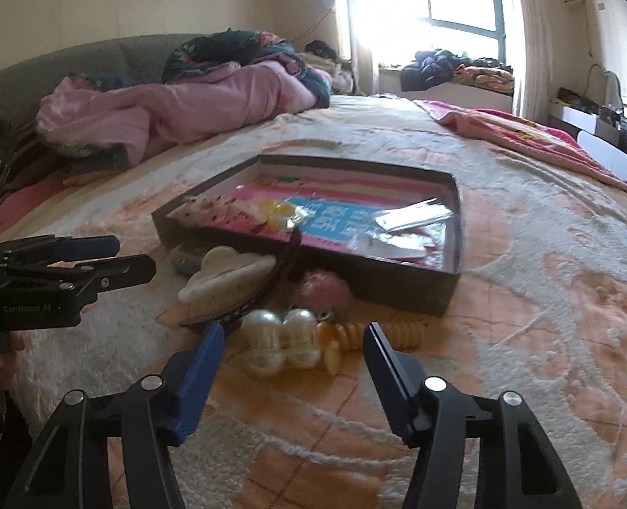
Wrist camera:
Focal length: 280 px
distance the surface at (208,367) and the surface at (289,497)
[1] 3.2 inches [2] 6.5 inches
1
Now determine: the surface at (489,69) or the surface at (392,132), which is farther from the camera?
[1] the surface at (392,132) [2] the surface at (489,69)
2
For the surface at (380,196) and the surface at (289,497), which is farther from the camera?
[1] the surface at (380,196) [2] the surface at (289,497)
1
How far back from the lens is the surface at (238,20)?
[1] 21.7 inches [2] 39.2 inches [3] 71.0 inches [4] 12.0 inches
3
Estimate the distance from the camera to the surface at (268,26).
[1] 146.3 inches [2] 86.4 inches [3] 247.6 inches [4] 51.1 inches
2
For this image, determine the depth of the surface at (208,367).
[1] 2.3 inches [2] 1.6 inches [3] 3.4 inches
3
